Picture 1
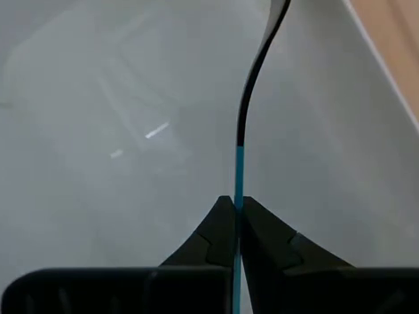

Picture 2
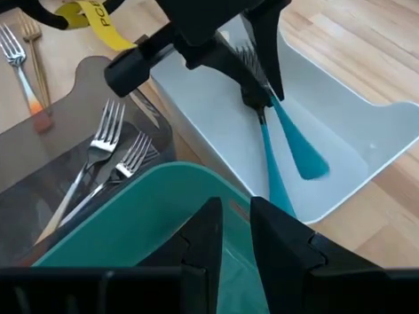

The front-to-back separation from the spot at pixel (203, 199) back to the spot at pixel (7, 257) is 1.8 inches.
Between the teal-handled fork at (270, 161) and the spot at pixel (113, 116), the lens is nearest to the teal-handled fork at (270, 161).
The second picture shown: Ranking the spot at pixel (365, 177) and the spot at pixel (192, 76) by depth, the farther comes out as the spot at pixel (192, 76).
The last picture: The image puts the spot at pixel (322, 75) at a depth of 10.5 inches.
